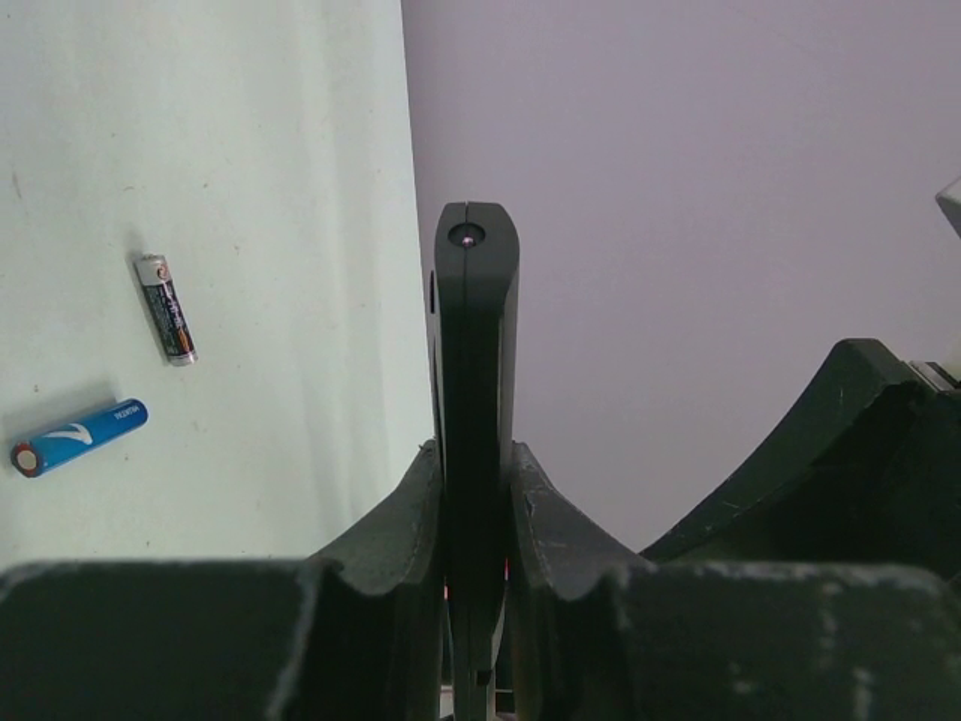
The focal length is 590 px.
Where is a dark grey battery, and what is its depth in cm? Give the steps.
Position in the image: (152, 266)
Opposite edges: (147, 254), (184, 364)
Size in pixels = √((184 − 147)² + (364 − 254)²) = 116 px
Physical size ≈ 4.3 cm
Depth = focal length × physical size / size in pixels = 590 × 4.3 / 116 = 21.9 cm
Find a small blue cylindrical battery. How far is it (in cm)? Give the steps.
Position in the image: (35, 457)
Opposite edges: (15, 465), (146, 412)
Size in pixels = √((146 − 15)² + (465 − 412)²) = 141 px
Physical size ≈ 4.2 cm
Depth = focal length × physical size / size in pixels = 590 × 4.2 / 141 = 17.6 cm
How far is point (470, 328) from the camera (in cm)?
8.4
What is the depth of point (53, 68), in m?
0.183
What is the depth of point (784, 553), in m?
0.172
